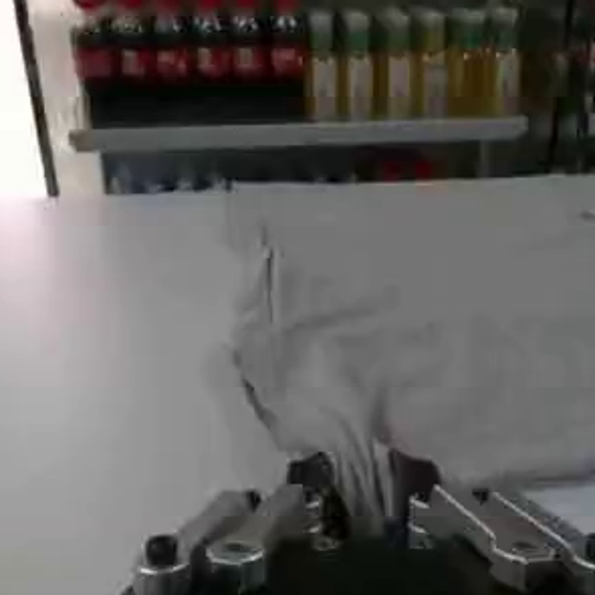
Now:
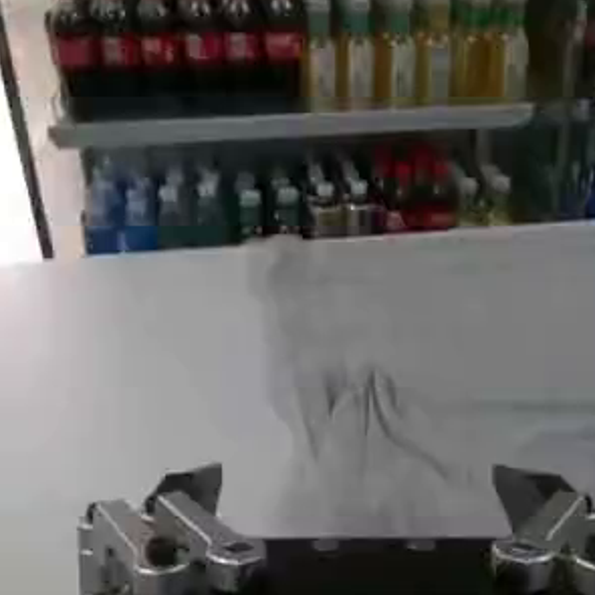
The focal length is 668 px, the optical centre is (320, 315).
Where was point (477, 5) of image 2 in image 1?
[470, 24]
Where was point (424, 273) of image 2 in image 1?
[372, 209]
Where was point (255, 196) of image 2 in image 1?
hidden
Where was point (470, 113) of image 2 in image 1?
[468, 126]
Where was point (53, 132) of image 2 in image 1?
[73, 135]
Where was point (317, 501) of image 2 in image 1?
[231, 334]
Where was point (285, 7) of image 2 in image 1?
[290, 24]
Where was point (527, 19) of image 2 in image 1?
[520, 40]
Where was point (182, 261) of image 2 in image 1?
[160, 200]
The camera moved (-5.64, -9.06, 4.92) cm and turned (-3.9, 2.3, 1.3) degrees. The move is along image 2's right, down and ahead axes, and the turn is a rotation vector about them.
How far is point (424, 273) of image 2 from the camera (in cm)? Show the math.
In image 1: (372, 209)
Lens distortion: small
With the camera's turn undone = (372, 209) rotated by (3.9, -2.3, -1.3) degrees = (343, 161)
Shift in y = 161 − 273 = -112 px
Pixels from centre = 161 − 315 = -154 px
Depth = (focal length × move down − pixels from centre × move ahead) ÷ shift = (668 × (-9.06) − (-154) × 4.92) ÷ (-112) = (-6052.08 − (-757.68)) ÷ (-112) = -5294.4 ÷ (-112) = 47.3 cm
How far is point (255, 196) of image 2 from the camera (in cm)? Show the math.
In image 1: hidden, so can't triangulate
Estimated depth ≈ 129.2 cm
